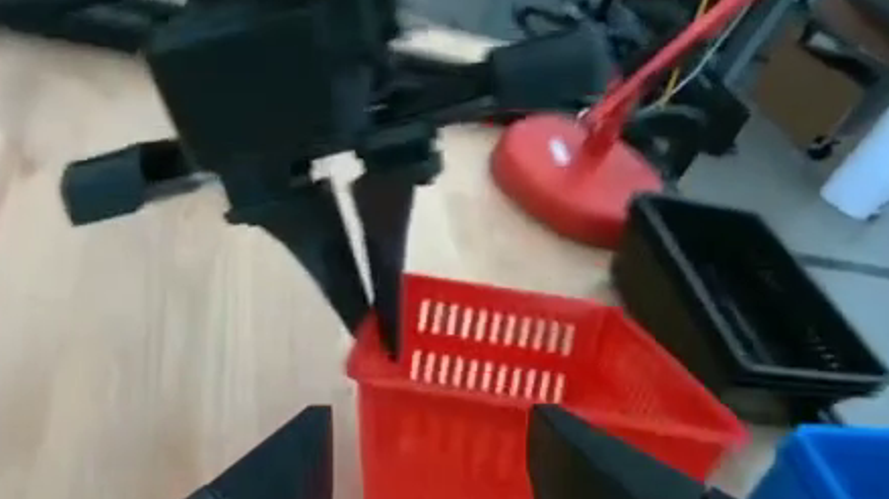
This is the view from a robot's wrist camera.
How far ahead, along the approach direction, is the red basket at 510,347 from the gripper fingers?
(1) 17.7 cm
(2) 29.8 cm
1

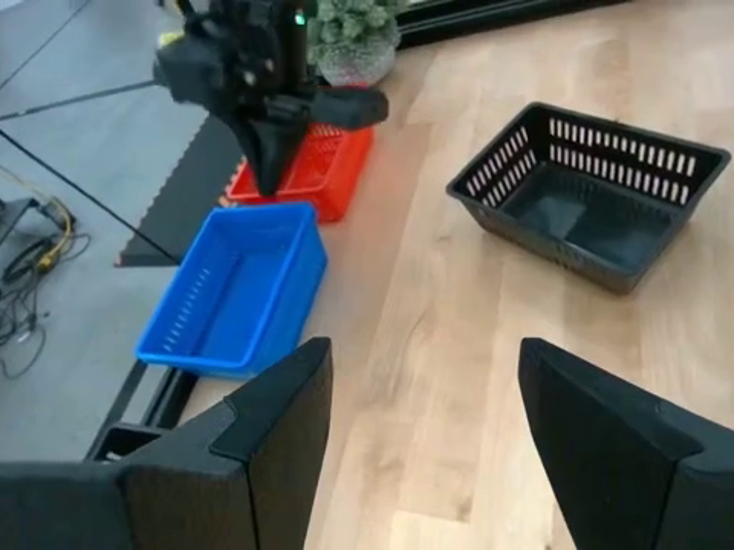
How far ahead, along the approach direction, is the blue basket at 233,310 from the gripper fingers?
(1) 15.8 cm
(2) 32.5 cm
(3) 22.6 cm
2

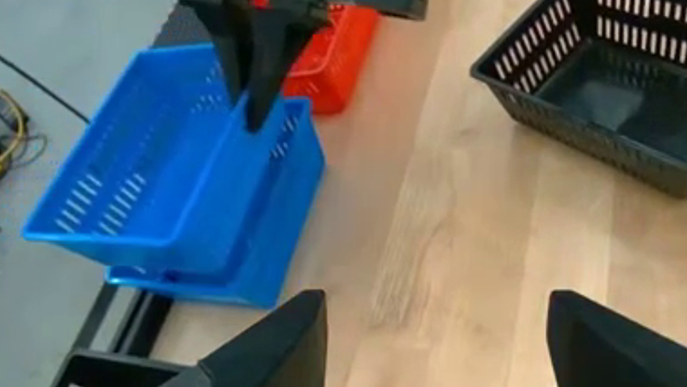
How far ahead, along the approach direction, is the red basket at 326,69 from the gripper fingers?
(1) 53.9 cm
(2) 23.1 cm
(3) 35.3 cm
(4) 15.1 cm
3

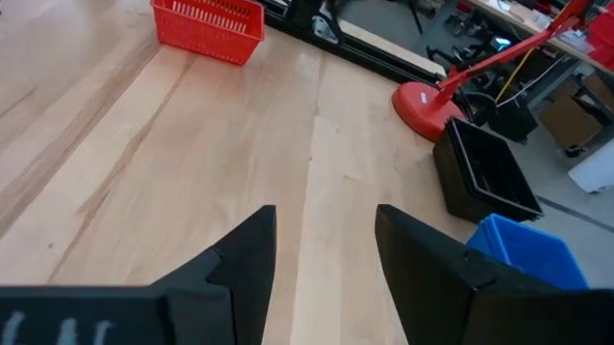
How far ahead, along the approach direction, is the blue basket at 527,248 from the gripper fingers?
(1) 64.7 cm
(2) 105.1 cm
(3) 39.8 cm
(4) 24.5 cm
4

